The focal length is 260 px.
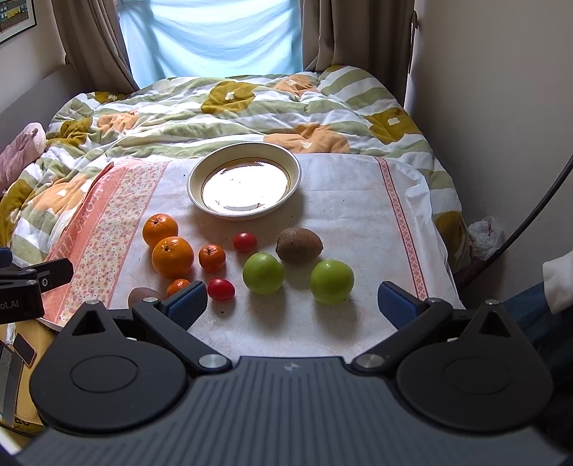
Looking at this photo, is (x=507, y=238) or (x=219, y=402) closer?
(x=219, y=402)

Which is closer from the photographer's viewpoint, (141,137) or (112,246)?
(112,246)

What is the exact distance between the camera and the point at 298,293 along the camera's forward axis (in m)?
0.34

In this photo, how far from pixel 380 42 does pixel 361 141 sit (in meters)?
0.80

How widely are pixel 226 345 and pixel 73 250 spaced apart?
1.177ft

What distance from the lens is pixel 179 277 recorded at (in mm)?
345

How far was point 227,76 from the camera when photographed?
4.868 feet

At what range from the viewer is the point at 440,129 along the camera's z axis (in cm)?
103.8

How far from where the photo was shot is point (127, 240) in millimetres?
402

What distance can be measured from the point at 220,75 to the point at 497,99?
1512mm

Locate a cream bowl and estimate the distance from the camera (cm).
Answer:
[201,169], 47.8 cm

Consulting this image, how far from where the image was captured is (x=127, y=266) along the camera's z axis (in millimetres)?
368

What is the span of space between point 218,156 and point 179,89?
975 millimetres

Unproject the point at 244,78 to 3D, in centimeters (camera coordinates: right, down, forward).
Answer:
(-24.4, -76.8, 128.9)

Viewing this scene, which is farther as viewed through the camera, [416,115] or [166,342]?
[416,115]

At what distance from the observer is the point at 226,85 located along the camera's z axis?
110.1cm

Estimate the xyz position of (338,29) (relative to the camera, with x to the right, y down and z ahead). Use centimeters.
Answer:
(23.5, -92.2, 103.3)

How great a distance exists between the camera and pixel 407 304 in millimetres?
99
